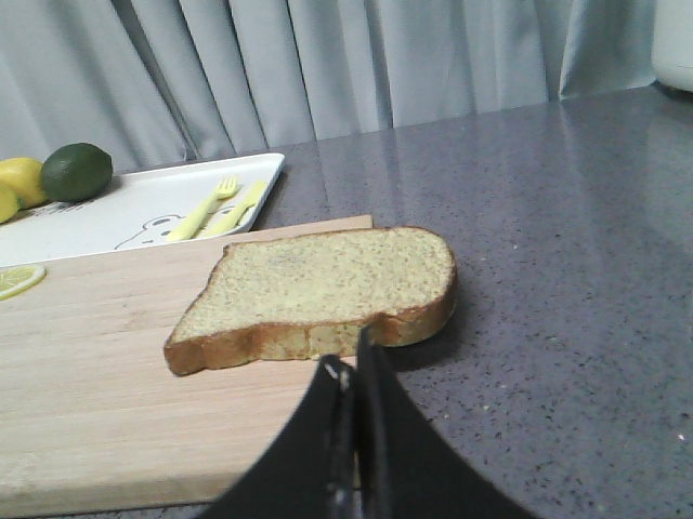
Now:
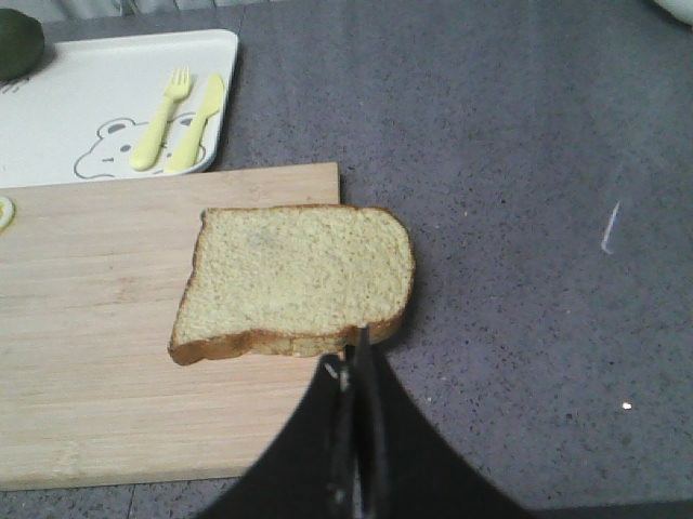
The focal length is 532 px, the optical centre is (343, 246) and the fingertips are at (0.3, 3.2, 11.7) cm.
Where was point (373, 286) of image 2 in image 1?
[405, 281]
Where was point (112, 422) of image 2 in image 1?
[84, 433]
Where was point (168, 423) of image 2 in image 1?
[150, 430]
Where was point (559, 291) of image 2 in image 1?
[640, 299]
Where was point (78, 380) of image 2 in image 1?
[59, 396]
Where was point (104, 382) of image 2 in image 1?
[87, 396]
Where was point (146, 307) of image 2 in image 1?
[153, 332]
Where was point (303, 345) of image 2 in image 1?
[321, 338]
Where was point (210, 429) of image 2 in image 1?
[199, 434]
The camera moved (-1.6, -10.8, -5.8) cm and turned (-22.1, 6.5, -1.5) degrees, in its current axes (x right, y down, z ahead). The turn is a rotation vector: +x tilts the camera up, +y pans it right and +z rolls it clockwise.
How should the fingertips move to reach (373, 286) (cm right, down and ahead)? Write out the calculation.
Match in image 1: (405, 281)
Lens distortion: small
With the camera's turn undone = (405, 281) rotated by (22.1, -6.5, 1.5) degrees = (347, 71)
Disparity in y = 71 - 286 = -215 px
Pixels from centre = 71 - 246 = -175 px
Depth = (focal length * move down - pixels from centre * move ahead) / disparity = (532 * (-10.8) - (-175) * (-5.8)) / (-215) = (-5745.6 - 1015) / (-215) = -6760.6 / (-215) = 31.4 cm
Right of the camera = (x - centre x) * depth / focal length = (373 - 343) * 31.4 / 532 = 1.8 cm
Down from the camera = (y - centre y) * depth / focal length = (286 - 246) * 31.4 / 532 = 2.4 cm
Offset = (right, down, depth) - fingertips = (1.8, 2.4, 31.4) - (0.3, 3.2, 11.7) = (1.5, -0.8, 19.7) cm
Would the fingertips close on that exact spot? no
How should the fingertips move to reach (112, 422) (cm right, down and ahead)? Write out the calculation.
Match in image 1: (84, 433)
Lens distortion: small
With the camera's turn undone = (84, 433) rotated by (22.1, -6.5, 1.5) degrees = (19, 218)
Disparity in y = 218 - 422 = -204 px
Pixels from centre = 218 - 246 = -28 px
Depth = (focal length * move down - pixels from centre * move ahead) / disparity = (532 * (-10.8) - (-28) * (-5.8)) / (-204) = (-5745.6 - 162.4) / (-204) = -5908 / (-204) = 29.0 cm
Right of the camera = (x - centre x) * depth / focal length = (112 - 343) * 29.0 / 532 = -12.6 cm
Down from the camera = (y - centre y) * depth / focal length = (422 - 246) * 29.0 / 532 = 9.6 cm
Offset = (right, down, depth) - fingertips = (-12.6, 9.6, 29.0) - (0.3, 3.2, 11.7) = (-12.9, 6.4, 17.3) cm
Would the fingertips close on that exact spot? no
